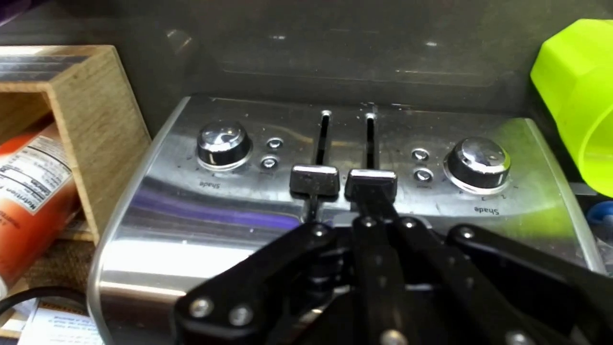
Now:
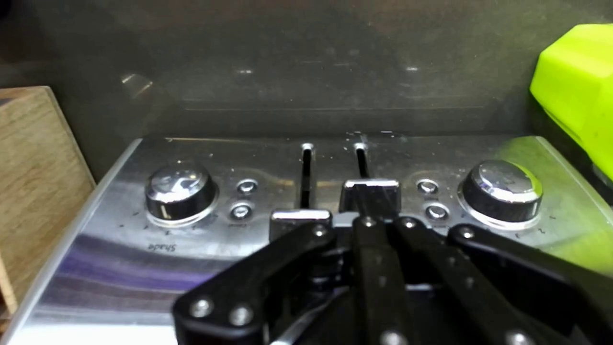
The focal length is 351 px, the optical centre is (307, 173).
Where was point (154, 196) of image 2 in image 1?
[204, 146]
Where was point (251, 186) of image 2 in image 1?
[278, 143]
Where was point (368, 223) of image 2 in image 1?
on the gripper
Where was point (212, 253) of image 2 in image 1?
[246, 192]
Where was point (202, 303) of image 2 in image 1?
on the gripper
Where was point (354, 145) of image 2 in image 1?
[366, 115]
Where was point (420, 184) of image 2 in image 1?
[415, 152]
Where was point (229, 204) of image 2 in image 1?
[260, 156]
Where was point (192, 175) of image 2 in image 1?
[230, 131]
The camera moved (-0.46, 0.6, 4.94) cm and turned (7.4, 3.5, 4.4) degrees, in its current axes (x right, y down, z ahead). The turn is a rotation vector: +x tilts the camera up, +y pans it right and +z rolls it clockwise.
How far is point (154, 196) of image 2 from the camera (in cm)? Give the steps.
In image 1: (204, 146)
Lens distortion: small
With the camera's turn undone = (204, 146) rotated by (-7.4, -3.5, -4.4) degrees = (180, 200)
Disparity in x = 180 - 154 = 26 px
Pixels from centre = 180 - 307 = -127 px
Depth = (focal length * move right - pixels from centre * move ahead) / disparity = (351 * (-0.46) - (-127) * 4.94) / 26 = (-161.46 - (-627.38)) / 26 = 465.92 / 26 = 17.9 cm
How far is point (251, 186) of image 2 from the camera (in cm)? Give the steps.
In image 1: (278, 143)
Lens distortion: small
With the camera's turn undone = (278, 143) rotated by (-7.4, -3.5, -4.4) degrees = (256, 191)
Disparity in x = 256 - 251 = 5 px, too small to triangulate
Estimated depth ≈ 20.4 cm
